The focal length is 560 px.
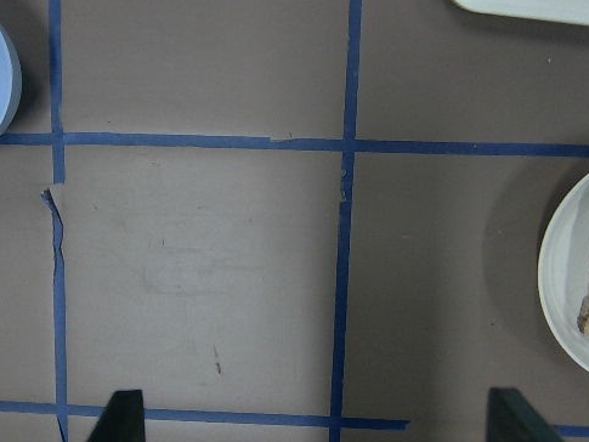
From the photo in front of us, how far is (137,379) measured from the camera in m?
0.49

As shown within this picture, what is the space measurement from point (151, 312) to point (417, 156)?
25.9 cm

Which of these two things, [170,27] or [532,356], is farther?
[532,356]

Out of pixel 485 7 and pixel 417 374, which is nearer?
pixel 485 7

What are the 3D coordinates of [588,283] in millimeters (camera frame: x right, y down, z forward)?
(239, 51, 472)

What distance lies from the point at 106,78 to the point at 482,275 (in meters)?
0.35

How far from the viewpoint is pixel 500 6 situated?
1.444ft

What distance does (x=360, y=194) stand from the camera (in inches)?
18.39

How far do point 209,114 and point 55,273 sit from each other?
19.0 centimetres

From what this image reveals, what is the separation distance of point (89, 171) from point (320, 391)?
271 mm

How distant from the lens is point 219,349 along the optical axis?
1.595 ft

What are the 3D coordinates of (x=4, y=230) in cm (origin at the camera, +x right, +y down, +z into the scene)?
(-24.7, 0.8, 46.9)

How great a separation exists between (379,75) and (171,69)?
168mm

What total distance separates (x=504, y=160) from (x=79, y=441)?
43.8 cm

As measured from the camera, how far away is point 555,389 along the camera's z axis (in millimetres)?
493

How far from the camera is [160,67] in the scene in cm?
45.0

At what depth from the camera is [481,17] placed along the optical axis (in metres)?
0.45

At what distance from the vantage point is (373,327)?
0.48m

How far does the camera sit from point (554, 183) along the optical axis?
0.47 meters

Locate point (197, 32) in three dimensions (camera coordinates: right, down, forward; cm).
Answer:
(-7.8, -15.2, 44.6)

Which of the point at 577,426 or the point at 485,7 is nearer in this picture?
the point at 485,7
